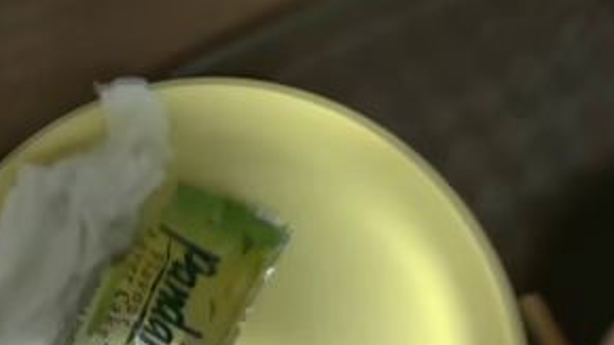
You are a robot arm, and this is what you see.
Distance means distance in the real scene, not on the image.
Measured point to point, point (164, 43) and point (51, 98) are 5 centimetres apart.
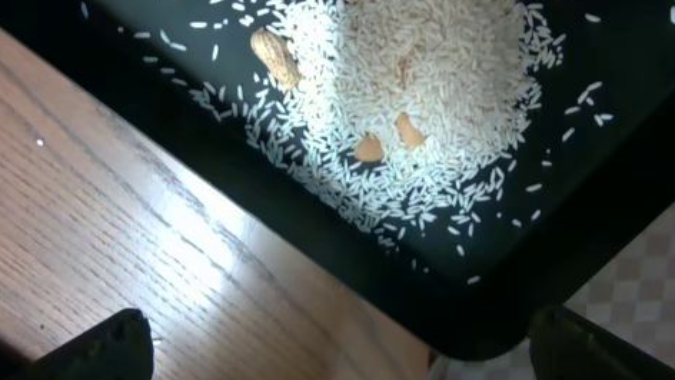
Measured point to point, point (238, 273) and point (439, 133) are 12 centimetres apart.
